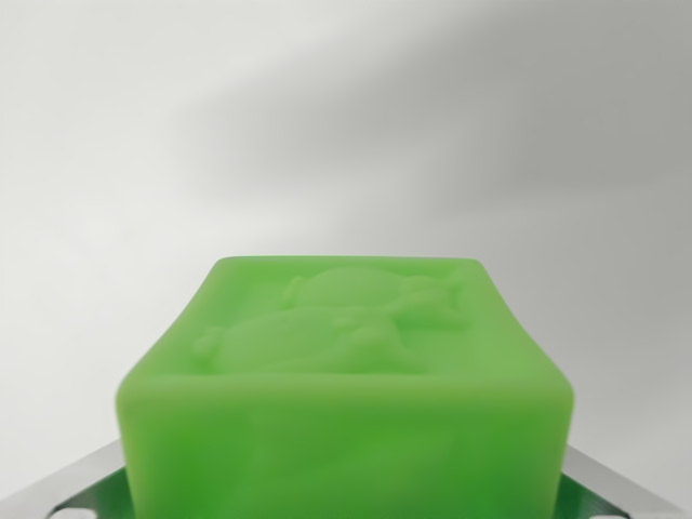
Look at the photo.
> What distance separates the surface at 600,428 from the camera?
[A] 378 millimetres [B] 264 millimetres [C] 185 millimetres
B
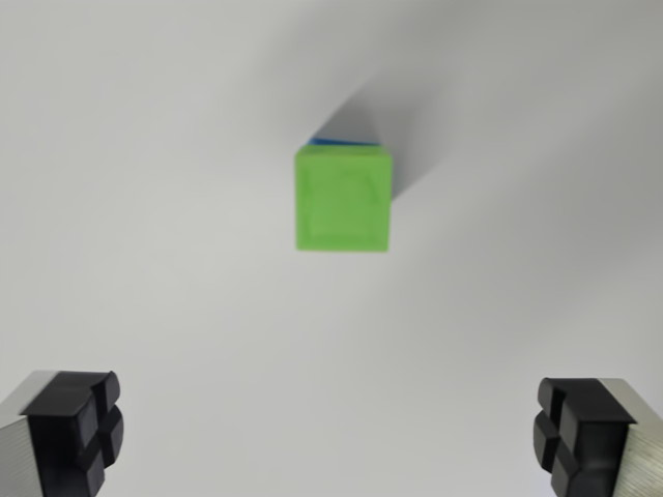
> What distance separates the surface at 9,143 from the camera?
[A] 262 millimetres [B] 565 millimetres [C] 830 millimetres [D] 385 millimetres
D
